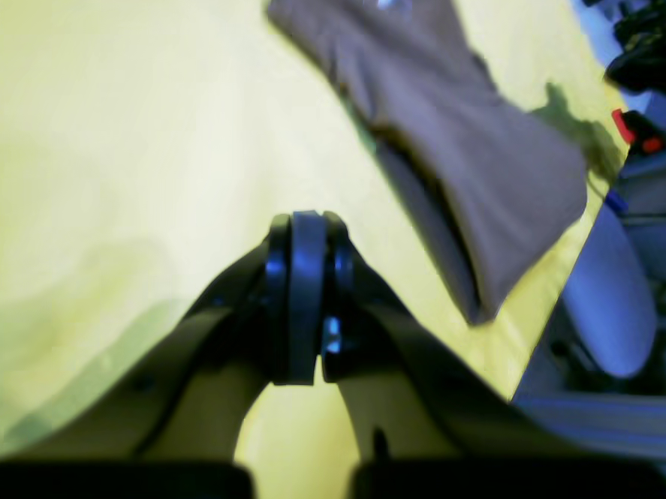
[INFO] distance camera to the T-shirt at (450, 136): 33.2 cm.
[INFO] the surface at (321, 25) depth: 27.8 cm.
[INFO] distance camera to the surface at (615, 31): 86.5 cm.
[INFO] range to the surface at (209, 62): 22.0 cm.
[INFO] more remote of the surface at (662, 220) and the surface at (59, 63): The surface at (662, 220).
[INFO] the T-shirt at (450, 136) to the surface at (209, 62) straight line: 19.5 cm.
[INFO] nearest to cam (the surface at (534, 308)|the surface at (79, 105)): The surface at (79, 105).
